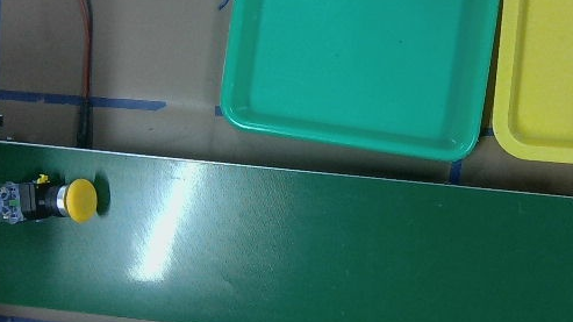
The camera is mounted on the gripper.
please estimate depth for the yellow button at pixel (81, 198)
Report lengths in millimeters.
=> about 477 millimeters
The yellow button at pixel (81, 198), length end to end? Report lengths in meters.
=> about 0.038 meters
